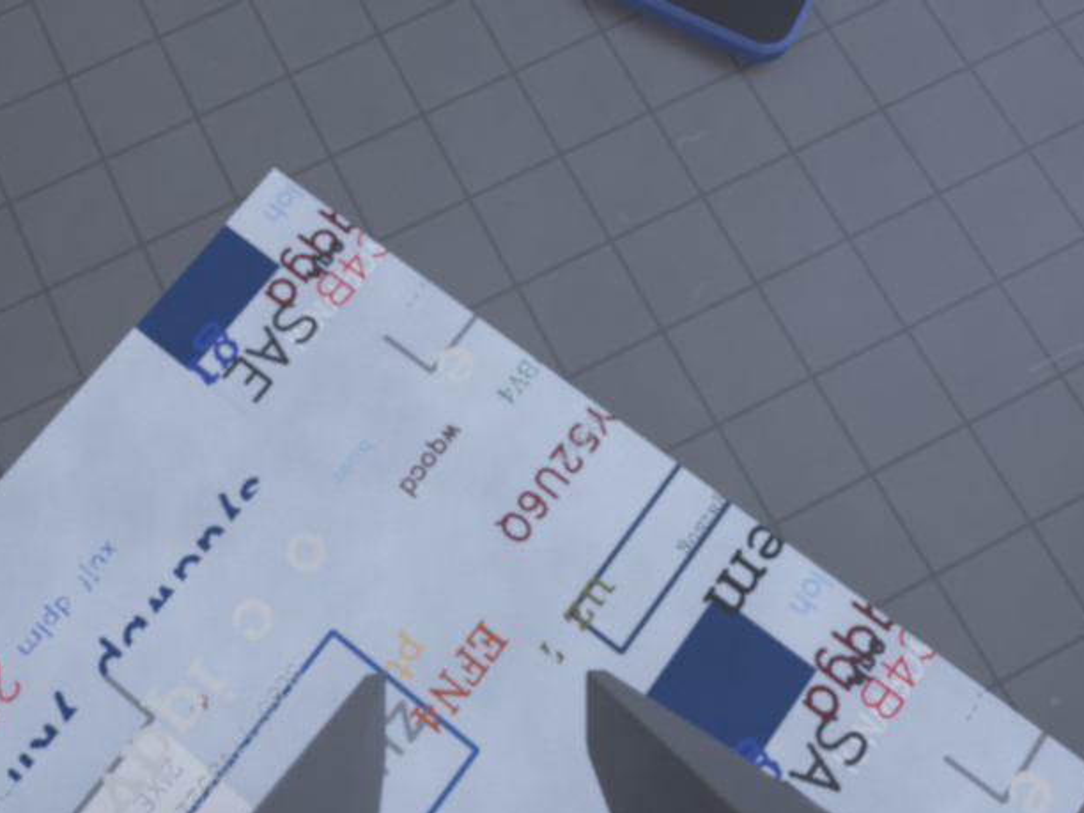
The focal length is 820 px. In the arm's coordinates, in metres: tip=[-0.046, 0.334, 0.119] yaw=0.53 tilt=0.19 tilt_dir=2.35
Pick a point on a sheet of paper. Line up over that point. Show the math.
Sheet of paper: at (408, 544)
Going straight down, the gripper lands at: (483, 674)
Offset right in the picture ≈ -0.021 m
Offset up in the picture ≈ 0.037 m
Picture right, in the arm's axes = (cos(yaw), sin(yaw)) = (cos(0.53), sin(0.53)) = (0.863, 0.506)
Picture up, in the arm's axes = (-sin(yaw), cos(yaw)) = (-0.506, 0.863)
Move = offset right × picture right + offset up × picture up = -0.021 × (0.863, 0.506) + 0.037 × (-0.506, 0.863) = (-0.037, 0.021) m
New position = tip + move = (-0.046, 0.334) + (-0.037, 0.021) = (-0.083, 0.355) m
Distance to move = √((-0.037)² + 0.021²) = 0.043 m
Already lined up (within 0.02 m)? 0.043 ≥ 0.02, so no
